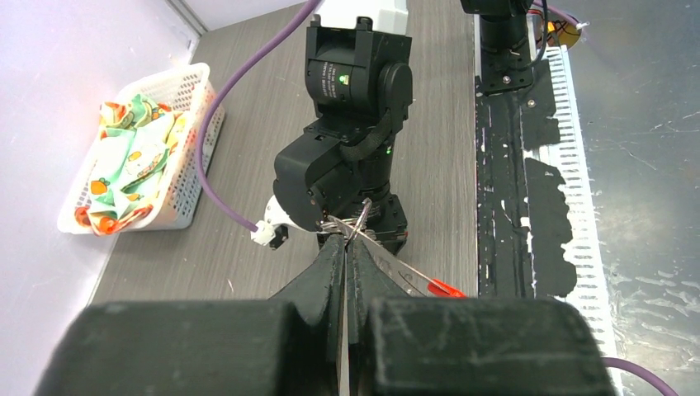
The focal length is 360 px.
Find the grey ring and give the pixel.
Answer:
(353, 227)

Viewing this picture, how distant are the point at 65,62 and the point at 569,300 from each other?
933 mm

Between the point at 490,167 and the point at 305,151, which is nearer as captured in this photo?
the point at 305,151

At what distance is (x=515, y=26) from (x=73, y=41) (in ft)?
2.685

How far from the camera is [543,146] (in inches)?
18.33

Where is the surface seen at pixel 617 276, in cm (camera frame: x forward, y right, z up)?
(37.3, 28.4, -8.1)

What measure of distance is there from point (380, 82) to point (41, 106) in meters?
0.710

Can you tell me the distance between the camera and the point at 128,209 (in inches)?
21.65

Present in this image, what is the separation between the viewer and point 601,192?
41.4 centimetres

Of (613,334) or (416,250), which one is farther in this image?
(416,250)

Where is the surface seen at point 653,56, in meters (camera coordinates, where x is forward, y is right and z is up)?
(0.459, 0.395, 0.187)

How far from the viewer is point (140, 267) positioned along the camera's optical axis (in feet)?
2.194

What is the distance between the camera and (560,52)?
20.32 inches

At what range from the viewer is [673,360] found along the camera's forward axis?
0.329 metres

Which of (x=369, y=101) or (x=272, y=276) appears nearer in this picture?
(x=369, y=101)

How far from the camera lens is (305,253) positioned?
0.540 meters

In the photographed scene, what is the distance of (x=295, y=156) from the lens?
27.2 cm

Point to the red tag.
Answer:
(446, 287)

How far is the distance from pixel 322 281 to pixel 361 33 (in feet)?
0.706
